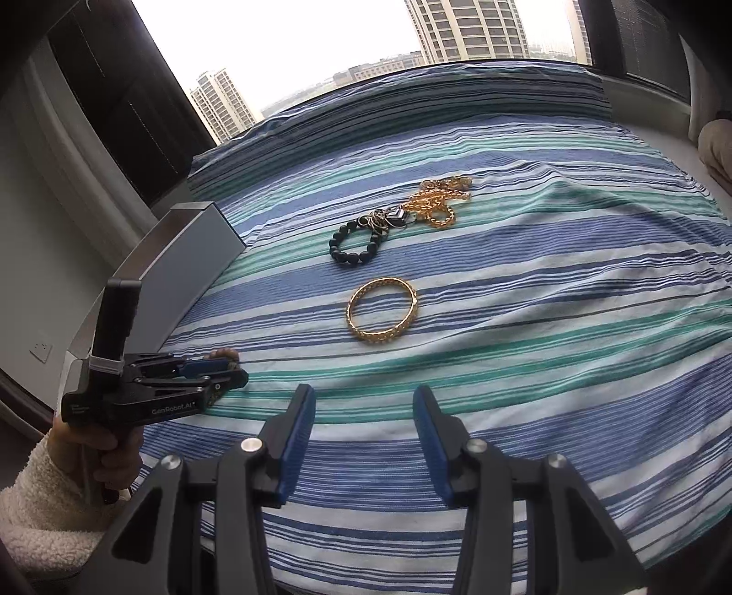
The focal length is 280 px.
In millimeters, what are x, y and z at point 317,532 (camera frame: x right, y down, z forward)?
(-31, 153, 153)

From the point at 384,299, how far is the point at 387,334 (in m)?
0.041

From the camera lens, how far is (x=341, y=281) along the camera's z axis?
29.5cm

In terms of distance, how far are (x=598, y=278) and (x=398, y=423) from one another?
214 millimetres

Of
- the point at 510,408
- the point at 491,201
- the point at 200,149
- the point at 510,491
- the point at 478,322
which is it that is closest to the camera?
the point at 510,491

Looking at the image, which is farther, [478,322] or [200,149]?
[200,149]

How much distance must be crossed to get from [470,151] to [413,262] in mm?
274

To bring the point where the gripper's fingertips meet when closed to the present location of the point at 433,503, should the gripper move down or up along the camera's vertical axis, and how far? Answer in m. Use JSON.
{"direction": "down", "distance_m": 0.082}

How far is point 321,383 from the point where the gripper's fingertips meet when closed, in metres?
0.104

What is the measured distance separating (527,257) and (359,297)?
0.554 ft

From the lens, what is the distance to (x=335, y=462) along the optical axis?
0.605 feet

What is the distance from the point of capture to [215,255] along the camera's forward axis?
39.2cm

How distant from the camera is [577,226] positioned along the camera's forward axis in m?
0.225

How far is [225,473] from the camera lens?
63mm

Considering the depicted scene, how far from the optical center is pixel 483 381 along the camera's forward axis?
182 millimetres

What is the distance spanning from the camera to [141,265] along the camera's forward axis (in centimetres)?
51.5

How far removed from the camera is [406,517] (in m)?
0.145

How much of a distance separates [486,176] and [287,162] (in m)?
0.502

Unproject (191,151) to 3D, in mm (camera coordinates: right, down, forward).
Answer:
(-584, -566, 714)

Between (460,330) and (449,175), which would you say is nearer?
(460,330)

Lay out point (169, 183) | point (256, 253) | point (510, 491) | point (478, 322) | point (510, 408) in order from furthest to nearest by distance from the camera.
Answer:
point (169, 183) > point (256, 253) > point (478, 322) > point (510, 408) > point (510, 491)

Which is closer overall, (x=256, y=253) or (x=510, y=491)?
(x=510, y=491)

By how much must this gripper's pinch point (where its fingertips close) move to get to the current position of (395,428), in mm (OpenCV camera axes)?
(22, 42, 56)

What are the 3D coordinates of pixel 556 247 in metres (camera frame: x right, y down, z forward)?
(0.188, -0.066, 0.219)

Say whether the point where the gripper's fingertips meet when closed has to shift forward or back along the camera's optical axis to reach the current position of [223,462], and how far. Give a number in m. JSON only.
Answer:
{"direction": "back", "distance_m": 0.062}

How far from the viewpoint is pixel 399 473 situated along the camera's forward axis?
0.542 ft

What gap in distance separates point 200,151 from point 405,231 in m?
0.856
